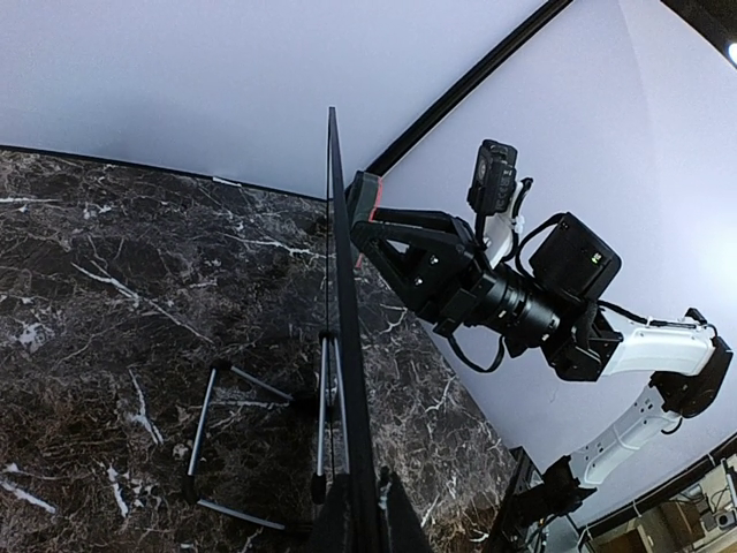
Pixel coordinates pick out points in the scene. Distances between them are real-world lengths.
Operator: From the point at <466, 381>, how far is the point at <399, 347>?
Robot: roughly 10.3 inches
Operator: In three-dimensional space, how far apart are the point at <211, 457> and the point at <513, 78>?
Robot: roughly 35.6 inches
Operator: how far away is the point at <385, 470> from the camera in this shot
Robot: roughly 17.6 inches
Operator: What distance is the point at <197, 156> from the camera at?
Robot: roughly 22.9 inches
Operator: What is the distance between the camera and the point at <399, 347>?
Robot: roughly 27.0 inches
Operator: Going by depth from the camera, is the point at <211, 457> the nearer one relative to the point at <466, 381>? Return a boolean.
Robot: true
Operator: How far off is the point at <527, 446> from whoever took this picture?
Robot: roughly 30.7 inches
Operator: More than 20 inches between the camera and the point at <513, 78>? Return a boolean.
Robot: true
